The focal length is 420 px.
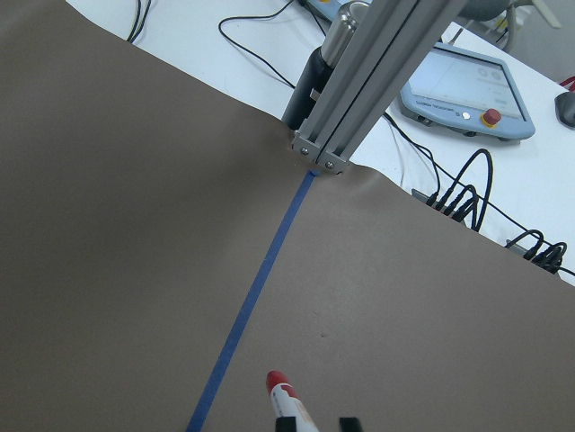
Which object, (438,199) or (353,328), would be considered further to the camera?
(438,199)

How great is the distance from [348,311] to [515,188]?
1.716ft

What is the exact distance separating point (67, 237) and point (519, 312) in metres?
0.476

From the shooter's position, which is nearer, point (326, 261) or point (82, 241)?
point (82, 241)

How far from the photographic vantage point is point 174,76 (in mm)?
475

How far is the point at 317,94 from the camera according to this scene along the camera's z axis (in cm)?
45.4

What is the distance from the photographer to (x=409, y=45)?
356mm

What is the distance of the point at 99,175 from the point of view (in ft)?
1.266

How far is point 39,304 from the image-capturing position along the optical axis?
12.48 inches

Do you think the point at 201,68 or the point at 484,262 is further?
the point at 201,68

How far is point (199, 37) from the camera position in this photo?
2.253ft

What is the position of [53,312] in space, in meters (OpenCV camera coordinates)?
(-0.179, 0.072, 0.318)

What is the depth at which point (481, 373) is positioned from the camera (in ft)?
1.372

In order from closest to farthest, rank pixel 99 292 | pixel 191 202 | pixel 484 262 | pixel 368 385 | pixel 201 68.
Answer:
1. pixel 99 292
2. pixel 368 385
3. pixel 191 202
4. pixel 484 262
5. pixel 201 68

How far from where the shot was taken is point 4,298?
31.1 cm

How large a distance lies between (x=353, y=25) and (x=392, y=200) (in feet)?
0.646

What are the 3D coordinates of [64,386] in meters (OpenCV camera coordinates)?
(-0.159, 0.120, 0.296)

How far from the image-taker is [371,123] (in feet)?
1.398

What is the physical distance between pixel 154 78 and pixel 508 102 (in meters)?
0.710

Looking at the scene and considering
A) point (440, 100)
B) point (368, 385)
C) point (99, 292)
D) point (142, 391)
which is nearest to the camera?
point (142, 391)

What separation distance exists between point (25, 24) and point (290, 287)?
1.292 ft

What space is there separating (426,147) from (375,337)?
43.7 cm

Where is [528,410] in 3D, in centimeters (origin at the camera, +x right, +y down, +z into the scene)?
(24.1, 19.3, 41.5)
